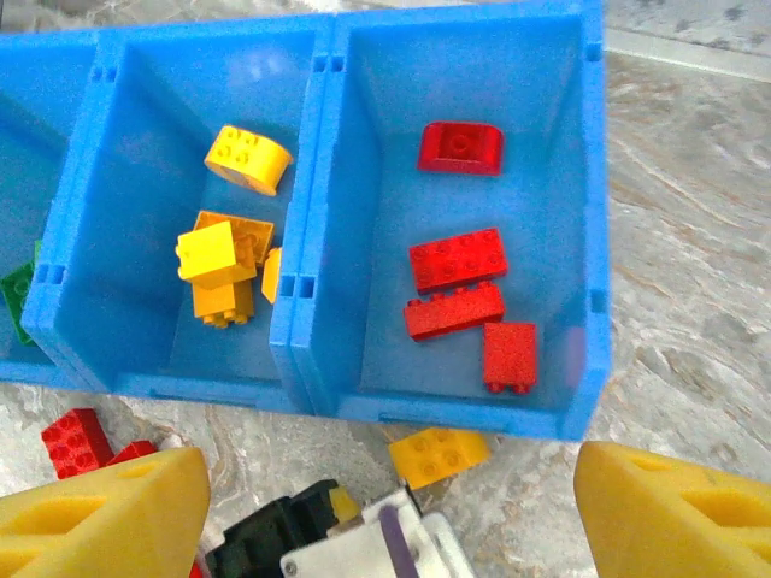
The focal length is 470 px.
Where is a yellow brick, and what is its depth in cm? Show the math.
Pixel: (431, 454)
Edge pixels: (397, 469), (481, 435)
Apparent span = √((481 - 397)² + (469 - 435)²) = 91 px
Real span ≈ 5.9 cm
Distance = focal length · real span / apparent span = 470 · 5.9 / 91 = 30.5 cm
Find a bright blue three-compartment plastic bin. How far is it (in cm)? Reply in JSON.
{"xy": [113, 114], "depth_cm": 30.0}
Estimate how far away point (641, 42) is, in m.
0.369
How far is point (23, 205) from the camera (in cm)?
40.0
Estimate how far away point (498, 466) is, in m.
0.310
